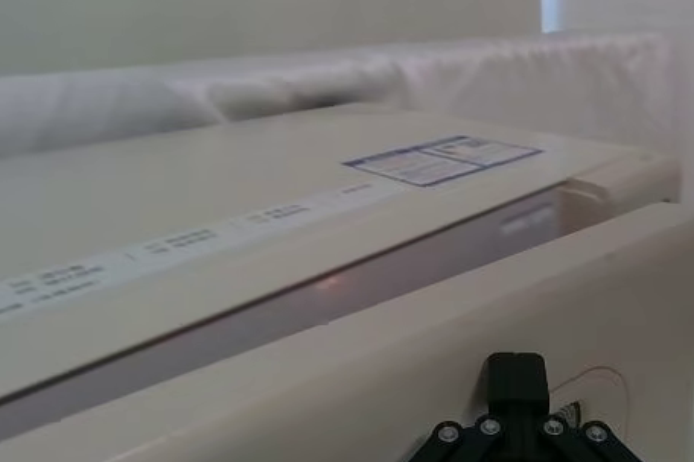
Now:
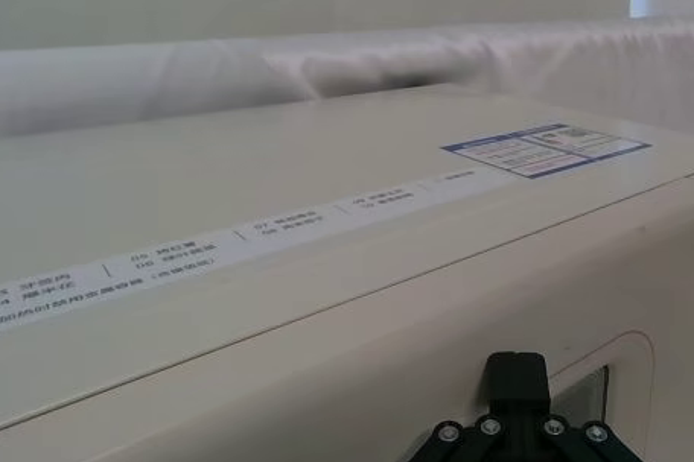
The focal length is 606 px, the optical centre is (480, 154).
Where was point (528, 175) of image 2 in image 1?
[422, 184]
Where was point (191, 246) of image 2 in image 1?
[76, 270]
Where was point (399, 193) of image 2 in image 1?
[295, 208]
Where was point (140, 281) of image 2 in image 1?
[19, 306]
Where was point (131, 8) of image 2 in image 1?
[23, 38]
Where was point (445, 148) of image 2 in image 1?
[346, 163]
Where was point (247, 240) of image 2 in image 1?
[137, 261]
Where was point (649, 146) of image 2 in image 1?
[541, 152]
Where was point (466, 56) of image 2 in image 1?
[376, 76]
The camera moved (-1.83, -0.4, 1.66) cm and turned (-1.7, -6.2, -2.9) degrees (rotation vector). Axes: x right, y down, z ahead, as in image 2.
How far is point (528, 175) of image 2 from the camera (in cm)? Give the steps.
Match in image 1: (422, 184)
Lens distortion: small
Corrected for the turn = (422, 184) rotated by (1.7, 6.2, 2.9) degrees = (487, 165)
Shift in x = 487 - 528 = -41 px
Pixels from centre = 487 - 480 = 7 px
Depth = (focal length * move right - pixels from centre * move ahead) / shift = (606 * (-1.83) - 7 * 1.66) / (-41) = (-1108.98 - 11.62) / (-41) = -1120.6 / (-41) = 27.3 cm
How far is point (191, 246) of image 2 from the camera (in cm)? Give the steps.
Match in image 1: (76, 270)
Lens distortion: small
Corrected for the turn = (76, 270) rotated by (1.7, 6.2, 2.9) degrees = (162, 227)
Shift in x = 162 - 191 = -29 px
Pixels from centre = 162 - 480 = -318 px
Depth = (focal length * move right - pixels from centre * move ahead) / shift = (606 * (-1.83) - (-318) * 1.66) / (-29) = (-1108.98 - (-527.88)) / (-29) = -581.1 / (-29) = 20.0 cm
